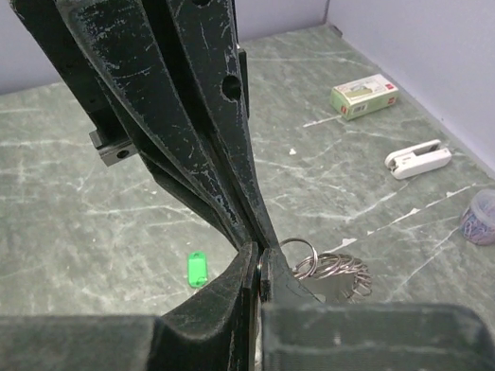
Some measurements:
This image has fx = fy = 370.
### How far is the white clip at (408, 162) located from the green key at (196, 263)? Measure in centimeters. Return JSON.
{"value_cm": 34.6}

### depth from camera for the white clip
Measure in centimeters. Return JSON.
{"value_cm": 56.6}

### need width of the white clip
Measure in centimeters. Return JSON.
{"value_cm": 4.5}

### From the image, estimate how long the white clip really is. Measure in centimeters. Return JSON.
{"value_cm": 10.1}

